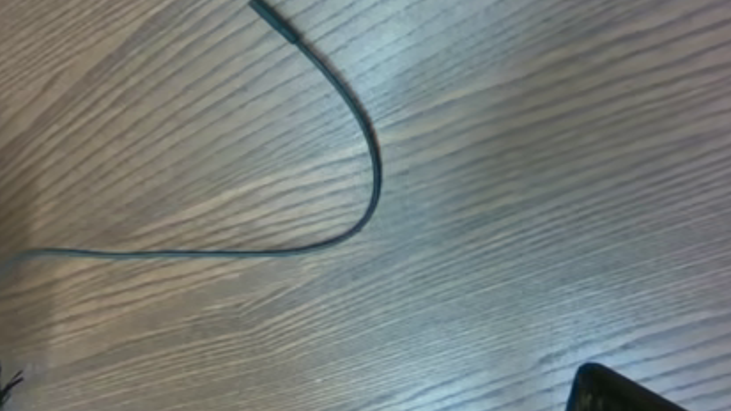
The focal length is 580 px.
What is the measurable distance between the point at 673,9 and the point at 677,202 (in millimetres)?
99

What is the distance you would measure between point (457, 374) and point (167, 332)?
201mm

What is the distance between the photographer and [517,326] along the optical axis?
0.36 metres

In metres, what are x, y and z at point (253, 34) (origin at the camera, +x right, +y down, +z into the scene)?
(-0.067, -0.102, 0.332)

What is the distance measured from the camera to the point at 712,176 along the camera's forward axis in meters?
0.32

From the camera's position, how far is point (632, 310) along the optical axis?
345mm

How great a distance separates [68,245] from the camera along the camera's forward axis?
0.39 metres

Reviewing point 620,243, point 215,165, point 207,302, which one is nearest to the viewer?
point 620,243

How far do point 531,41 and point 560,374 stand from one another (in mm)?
195

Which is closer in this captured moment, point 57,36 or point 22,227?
point 57,36

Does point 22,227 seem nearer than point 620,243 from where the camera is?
No

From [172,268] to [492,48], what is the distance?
0.25m

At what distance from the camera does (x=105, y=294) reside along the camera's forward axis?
1.316ft

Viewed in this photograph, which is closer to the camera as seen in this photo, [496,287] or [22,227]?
[496,287]

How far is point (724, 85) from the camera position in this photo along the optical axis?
1.004ft

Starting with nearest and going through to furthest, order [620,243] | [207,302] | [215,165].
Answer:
[620,243]
[215,165]
[207,302]

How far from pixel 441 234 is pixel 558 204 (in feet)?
0.22

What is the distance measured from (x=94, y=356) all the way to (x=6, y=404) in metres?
0.11

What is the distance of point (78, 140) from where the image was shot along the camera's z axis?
370 millimetres

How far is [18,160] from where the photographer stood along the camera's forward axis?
1.251 feet

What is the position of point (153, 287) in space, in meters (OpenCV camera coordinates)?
(-0.150, 0.058, 0.392)

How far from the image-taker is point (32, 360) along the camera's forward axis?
430 millimetres

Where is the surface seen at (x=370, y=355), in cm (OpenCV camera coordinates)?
(0.2, 9.6, 37.9)
